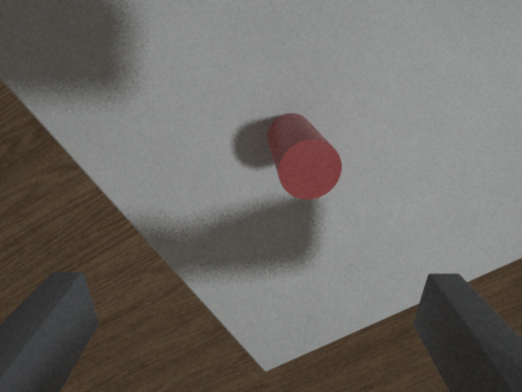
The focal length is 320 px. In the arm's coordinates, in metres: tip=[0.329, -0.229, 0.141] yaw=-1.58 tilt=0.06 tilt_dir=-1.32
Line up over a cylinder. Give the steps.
Cylinder: pixel (303, 158)
Where the gripper would land: (249, 195)
Error right in the picture ≈ 0.016 m
Error up in the picture ≈ 0.033 m
Picture right, in the arm's axes = (cos(yaw), sin(yaw)) = (cos(-1.58), sin(-1.58)) = (-0.009, -1.000)
Picture up, in the arm's axes = (-sin(yaw), cos(yaw)) = (1.000, -0.009)
Move = error right · picture right + error up · picture up = 0.016 · (-0.009, -1.000) + 0.033 · (1.000, -0.009) = (0.033, -0.016) m
Goal = tip + move = (0.329, -0.229) + (0.033, -0.016) = (0.362, -0.245) m
Distance to move = √(0.033² + (-0.016)²) = 0.037 m
Lined up before the move (within 0.02 m)? 0.037 ≥ 0.02, so no
